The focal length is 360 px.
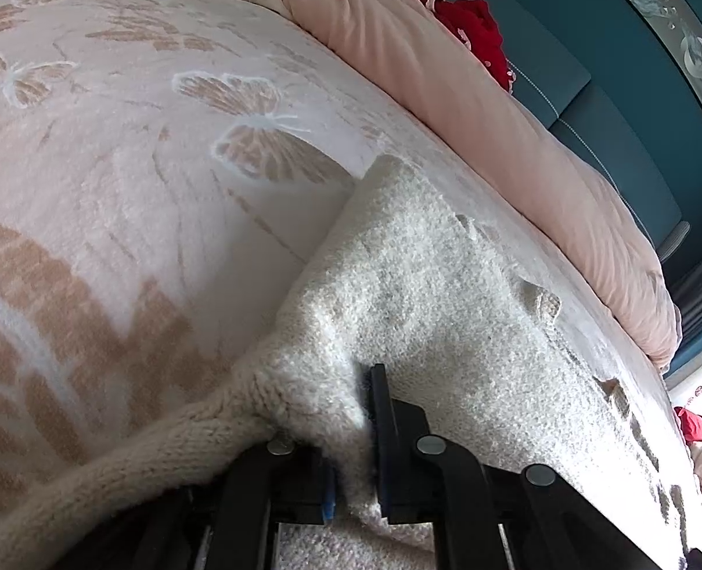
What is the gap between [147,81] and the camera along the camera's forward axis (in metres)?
0.143

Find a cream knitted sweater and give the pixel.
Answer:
[442, 303]

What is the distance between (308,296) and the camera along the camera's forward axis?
0.365 feet

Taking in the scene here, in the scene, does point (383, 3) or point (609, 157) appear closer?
point (383, 3)

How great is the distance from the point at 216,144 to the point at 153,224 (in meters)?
0.066

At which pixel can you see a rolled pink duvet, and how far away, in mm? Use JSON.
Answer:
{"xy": [500, 129], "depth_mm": 556}

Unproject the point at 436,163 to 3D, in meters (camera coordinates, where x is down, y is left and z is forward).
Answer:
(-0.143, -0.100, 0.397)

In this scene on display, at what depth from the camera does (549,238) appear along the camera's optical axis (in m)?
0.668

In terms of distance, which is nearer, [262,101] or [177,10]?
[262,101]

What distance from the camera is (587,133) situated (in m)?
1.183

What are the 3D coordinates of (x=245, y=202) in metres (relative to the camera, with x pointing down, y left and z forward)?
(-0.033, 0.042, 0.138)

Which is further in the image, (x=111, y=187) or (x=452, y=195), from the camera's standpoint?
(x=452, y=195)

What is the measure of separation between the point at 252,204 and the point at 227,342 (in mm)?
66

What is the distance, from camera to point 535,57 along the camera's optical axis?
1.091 metres

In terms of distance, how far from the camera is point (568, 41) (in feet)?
3.390

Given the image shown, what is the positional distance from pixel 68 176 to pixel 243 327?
8.0 centimetres

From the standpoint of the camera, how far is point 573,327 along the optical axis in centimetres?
37.3

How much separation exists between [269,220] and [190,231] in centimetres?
3.7

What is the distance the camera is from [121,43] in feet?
0.488
